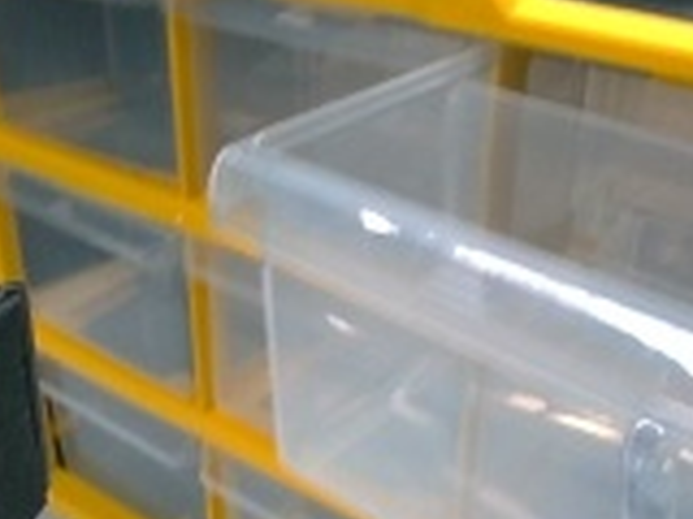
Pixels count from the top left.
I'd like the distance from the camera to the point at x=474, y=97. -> approximately 22.4 centimetres
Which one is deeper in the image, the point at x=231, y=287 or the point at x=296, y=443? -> the point at x=231, y=287
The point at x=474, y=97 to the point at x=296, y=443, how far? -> approximately 9.1 centimetres
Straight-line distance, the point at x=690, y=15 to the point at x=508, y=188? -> approximately 6.0 centimetres
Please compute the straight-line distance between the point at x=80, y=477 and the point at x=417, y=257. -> approximately 38.7 centimetres
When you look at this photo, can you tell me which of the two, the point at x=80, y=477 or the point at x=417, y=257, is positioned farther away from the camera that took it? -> the point at x=80, y=477
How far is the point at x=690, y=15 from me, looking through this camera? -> approximately 22.1 centimetres
